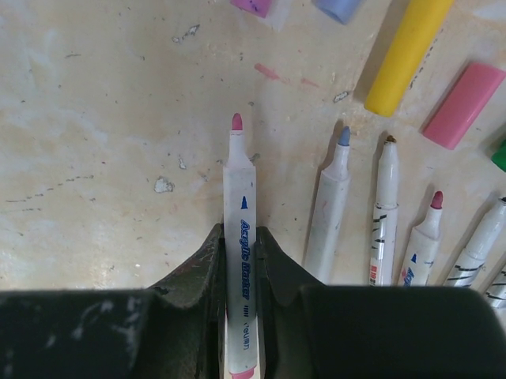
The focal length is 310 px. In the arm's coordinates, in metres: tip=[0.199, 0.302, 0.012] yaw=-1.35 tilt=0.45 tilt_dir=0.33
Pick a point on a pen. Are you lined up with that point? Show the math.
Pen: at (385, 207)
Where the gripper would land: (245, 234)
Offset right in the picture ≈ 0.061 m
Offset up in the picture ≈ 0.020 m
Picture right, in the arm's axes = (cos(yaw), sin(yaw)) = (cos(-1.35), sin(-1.35)) = (0.219, -0.976)
Picture up, in the arm's axes = (-sin(yaw), cos(yaw)) = (0.976, 0.219)
Move = offset right × picture right + offset up × picture up = 0.061 × (0.219, -0.976) + 0.020 × (0.976, 0.219) = (0.033, -0.055) m
Goal = tip + move = (0.199, 0.302) + (0.033, -0.055) = (0.232, 0.247) m
Length of the move = √(0.033² + (-0.055)²) = 0.064 m
Lined up (within 0.02 m)? 0.064 ≥ 0.02, so no
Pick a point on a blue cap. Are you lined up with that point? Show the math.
Blue cap: at (345, 13)
Where the gripper would land: (245, 234)
Offset right in the picture ≈ 0.033 m
Offset up in the picture ≈ 0.092 m
Picture right, in the arm's axes = (cos(yaw), sin(yaw)) = (cos(-1.35), sin(-1.35)) = (0.219, -0.976)
Picture up, in the arm's axes = (-sin(yaw), cos(yaw)) = (0.976, 0.219)
Move = offset right × picture right + offset up × picture up = 0.033 × (0.219, -0.976) + 0.092 × (0.976, 0.219) = (0.097, -0.012) m
Goal = tip + move = (0.199, 0.302) + (0.097, -0.012) = (0.296, 0.290) m
Length of the move = √(0.097² + (-0.012)²) = 0.098 m
Lined up (within 0.02 m)? 0.098 ≥ 0.02, so no
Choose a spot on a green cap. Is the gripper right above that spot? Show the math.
Green cap: at (500, 157)
Where the gripper would land: (245, 234)
Offset right in the picture ≈ 0.101 m
Offset up in the picture ≈ 0.044 m
Picture right, in the arm's axes = (cos(yaw), sin(yaw)) = (cos(-1.35), sin(-1.35)) = (0.219, -0.976)
Picture up, in the arm's axes = (-sin(yaw), cos(yaw)) = (0.976, 0.219)
Move = offset right × picture right + offset up × picture up = 0.101 × (0.219, -0.976) + 0.044 × (0.976, 0.219) = (0.065, -0.089) m
Goal = tip + move = (0.199, 0.302) + (0.065, -0.089) = (0.264, 0.213) m
Length of the move = √(0.065² + (-0.089)²) = 0.110 m
Lined up (within 0.02 m)? 0.110 ≥ 0.02, so no
